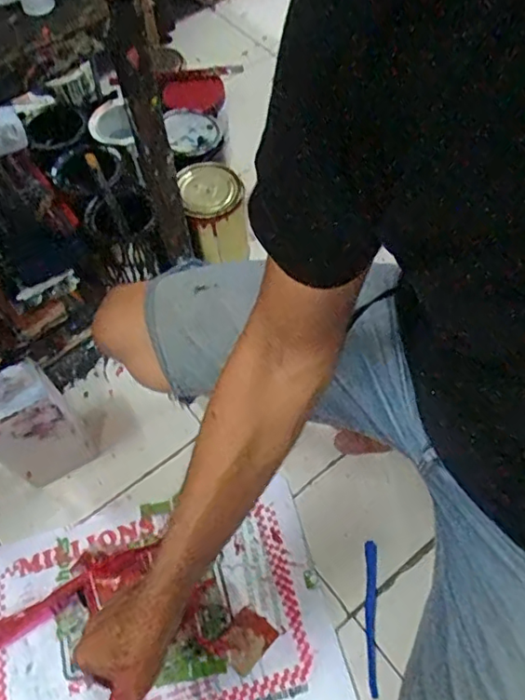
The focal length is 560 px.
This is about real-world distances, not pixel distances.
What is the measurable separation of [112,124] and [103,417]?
1.545 ft

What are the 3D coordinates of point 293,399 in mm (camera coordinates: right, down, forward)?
(25, 39, 448)

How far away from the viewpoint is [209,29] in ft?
3.958

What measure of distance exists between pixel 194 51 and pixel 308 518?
0.968m

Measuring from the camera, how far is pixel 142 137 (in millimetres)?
612

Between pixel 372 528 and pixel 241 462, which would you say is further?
pixel 372 528

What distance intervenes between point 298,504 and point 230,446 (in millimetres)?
317

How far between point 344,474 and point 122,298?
1.200ft

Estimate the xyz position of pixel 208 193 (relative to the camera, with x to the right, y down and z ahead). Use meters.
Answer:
(-0.078, -0.227, 0.818)

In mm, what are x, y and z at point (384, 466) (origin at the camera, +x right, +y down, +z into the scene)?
(161, 154, 745)

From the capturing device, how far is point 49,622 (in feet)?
2.187

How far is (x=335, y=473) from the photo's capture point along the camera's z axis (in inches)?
29.50

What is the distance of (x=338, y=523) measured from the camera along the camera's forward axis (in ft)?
2.366

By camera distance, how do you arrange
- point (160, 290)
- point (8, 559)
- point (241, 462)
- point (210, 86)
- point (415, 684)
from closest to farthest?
point (241, 462) → point (415, 684) → point (160, 290) → point (8, 559) → point (210, 86)

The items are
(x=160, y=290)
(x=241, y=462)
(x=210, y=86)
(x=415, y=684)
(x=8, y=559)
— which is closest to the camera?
(x=241, y=462)

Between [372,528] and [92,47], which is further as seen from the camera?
[372,528]

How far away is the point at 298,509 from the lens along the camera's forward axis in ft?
2.397

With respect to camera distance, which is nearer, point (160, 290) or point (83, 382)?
point (160, 290)

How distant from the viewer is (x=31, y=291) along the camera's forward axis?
0.711 meters

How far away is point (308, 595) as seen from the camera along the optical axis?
0.681 m

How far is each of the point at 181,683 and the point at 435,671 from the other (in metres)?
0.302

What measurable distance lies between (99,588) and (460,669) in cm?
37.3

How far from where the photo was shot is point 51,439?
68.6cm
